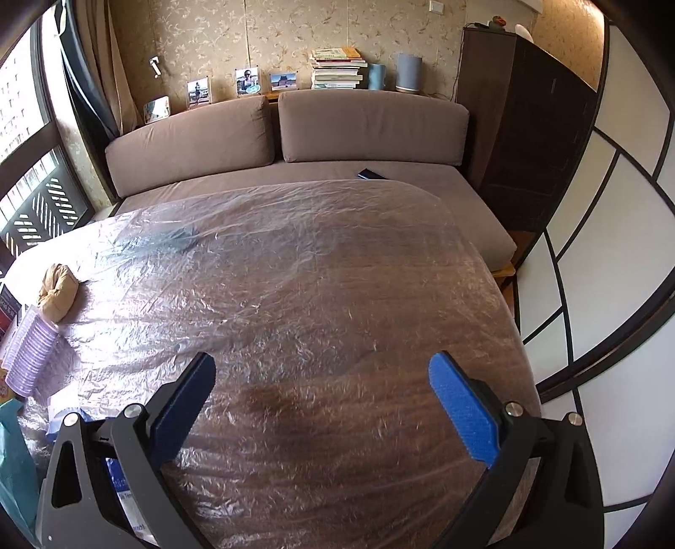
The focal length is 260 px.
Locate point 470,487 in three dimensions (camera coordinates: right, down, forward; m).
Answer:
(0.066, 0.093, 0.078)

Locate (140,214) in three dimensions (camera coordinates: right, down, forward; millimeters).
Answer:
(-191, -73, 210)

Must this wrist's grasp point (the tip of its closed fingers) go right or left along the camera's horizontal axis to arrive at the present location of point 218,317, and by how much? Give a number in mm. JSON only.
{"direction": "left", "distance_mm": 62}

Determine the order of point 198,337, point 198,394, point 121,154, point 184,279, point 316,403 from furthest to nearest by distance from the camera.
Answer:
1. point 121,154
2. point 184,279
3. point 198,337
4. point 316,403
5. point 198,394

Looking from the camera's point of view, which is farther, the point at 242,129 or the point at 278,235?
the point at 242,129

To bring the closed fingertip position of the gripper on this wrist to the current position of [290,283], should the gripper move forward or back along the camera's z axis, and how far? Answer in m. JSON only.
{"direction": "forward", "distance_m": 0.023}

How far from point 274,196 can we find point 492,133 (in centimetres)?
129.0

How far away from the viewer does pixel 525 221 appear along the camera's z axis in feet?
4.15

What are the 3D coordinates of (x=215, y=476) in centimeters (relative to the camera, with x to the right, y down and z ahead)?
(-5.0, 8.6, 8.6)

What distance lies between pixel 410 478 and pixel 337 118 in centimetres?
119.9

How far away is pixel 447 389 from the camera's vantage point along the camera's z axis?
9.0cm

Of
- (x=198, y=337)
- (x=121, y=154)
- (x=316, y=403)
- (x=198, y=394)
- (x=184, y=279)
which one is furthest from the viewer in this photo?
(x=121, y=154)

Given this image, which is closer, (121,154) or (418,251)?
(418,251)

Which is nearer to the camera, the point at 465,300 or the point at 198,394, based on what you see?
the point at 198,394

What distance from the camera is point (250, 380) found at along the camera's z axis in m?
0.12

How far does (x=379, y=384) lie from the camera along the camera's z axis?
11.5 cm

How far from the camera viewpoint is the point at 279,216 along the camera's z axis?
0.629 feet

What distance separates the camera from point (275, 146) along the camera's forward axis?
1111 mm

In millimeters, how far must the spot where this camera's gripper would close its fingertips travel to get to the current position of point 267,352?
31

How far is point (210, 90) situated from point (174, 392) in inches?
58.66

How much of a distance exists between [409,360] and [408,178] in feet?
3.63

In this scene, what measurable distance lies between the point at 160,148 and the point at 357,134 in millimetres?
944

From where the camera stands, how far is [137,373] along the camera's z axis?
0.11 metres

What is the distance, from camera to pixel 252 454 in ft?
0.31

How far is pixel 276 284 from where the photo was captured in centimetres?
15.2

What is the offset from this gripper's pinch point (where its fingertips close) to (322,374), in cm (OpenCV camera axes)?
(-0.3, 0.6, -1.1)

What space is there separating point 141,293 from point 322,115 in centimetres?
109.9
